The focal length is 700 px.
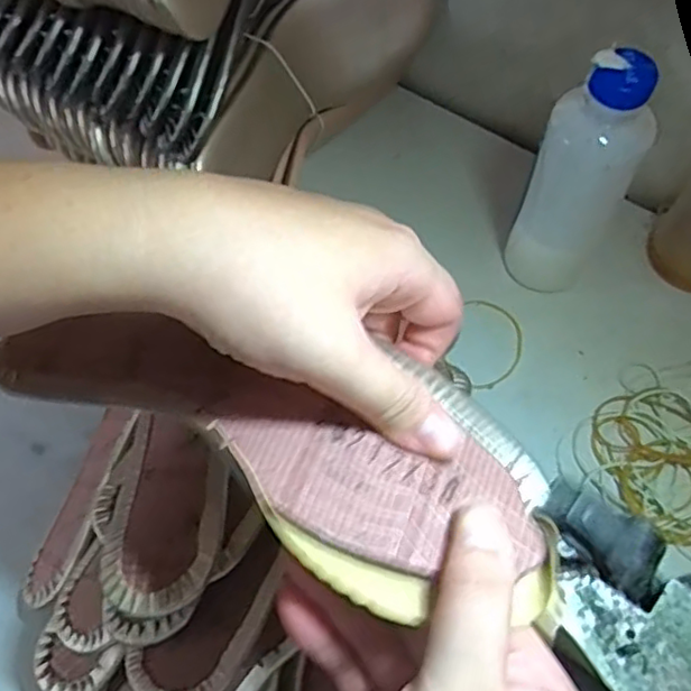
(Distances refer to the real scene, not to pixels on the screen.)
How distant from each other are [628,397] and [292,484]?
29.6cm

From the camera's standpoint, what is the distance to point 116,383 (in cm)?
28.0

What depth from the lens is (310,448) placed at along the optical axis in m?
0.240

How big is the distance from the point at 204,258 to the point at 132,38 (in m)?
0.210

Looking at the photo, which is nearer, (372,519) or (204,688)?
(372,519)

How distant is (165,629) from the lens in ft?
1.032

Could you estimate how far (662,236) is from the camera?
1.603 feet

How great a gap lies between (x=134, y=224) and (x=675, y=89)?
1.265 ft

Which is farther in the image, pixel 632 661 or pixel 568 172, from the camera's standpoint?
pixel 568 172

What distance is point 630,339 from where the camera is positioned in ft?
1.546

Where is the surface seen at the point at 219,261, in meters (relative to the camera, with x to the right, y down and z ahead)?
(-0.036, -0.024, 0.204)

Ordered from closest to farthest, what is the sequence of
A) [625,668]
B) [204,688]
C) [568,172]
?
[625,668], [204,688], [568,172]

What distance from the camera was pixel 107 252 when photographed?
199mm

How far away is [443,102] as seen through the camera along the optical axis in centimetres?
57.4

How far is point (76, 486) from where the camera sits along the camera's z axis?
426mm

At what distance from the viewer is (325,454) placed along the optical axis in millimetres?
239

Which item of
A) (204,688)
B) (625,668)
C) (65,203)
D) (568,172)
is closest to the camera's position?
(65,203)

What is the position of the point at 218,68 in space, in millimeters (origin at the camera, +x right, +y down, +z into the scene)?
(-62, -135, 345)

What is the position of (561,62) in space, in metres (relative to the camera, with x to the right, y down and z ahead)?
(0.148, -0.194, 0.482)

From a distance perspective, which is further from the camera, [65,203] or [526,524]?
[526,524]

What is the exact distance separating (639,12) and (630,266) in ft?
0.535

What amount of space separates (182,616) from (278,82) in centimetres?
32.4

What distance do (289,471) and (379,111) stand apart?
16.38 inches
